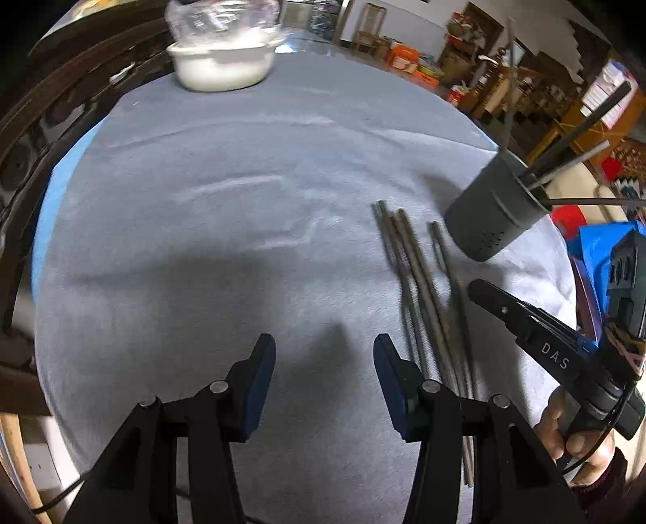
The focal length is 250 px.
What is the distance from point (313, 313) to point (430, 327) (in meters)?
0.09

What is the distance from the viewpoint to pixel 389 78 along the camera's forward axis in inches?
17.94

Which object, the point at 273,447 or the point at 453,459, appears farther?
the point at 273,447

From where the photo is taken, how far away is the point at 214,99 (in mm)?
250

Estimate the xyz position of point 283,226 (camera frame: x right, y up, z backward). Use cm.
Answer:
(-2.9, 3.8, -18.3)

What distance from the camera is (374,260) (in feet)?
0.62

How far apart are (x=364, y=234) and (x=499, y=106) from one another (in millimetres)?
3386

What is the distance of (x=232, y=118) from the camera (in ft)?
0.77

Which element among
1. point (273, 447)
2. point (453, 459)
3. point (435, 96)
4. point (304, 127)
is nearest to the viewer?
point (453, 459)

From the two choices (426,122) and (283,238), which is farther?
(426,122)

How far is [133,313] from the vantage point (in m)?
0.13

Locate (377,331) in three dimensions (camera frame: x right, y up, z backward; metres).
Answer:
(0.038, -0.037, -0.164)

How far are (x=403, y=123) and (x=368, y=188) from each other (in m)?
0.20

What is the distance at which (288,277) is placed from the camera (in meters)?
0.17

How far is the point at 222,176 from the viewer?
0.19 m

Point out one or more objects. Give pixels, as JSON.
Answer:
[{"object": "white bowl", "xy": [220, 65]}]

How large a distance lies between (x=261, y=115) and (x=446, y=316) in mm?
295

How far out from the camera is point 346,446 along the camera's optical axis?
12.3 cm
